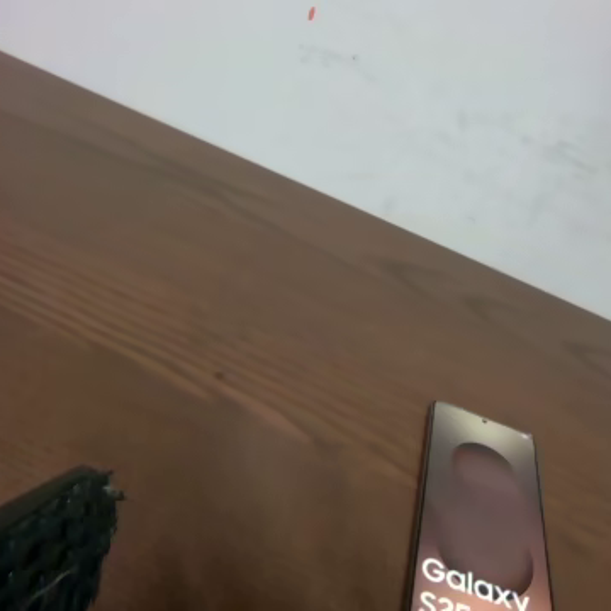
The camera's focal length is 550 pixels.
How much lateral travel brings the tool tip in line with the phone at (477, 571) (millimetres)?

Lining my fingers up with the phone takes a sideways move of 48 mm to the right.

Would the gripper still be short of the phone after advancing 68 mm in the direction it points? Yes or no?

yes

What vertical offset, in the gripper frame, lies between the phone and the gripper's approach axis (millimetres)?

On the wrist cam picture, the phone is away from where the fingers aim, vertically, by 176 mm down.

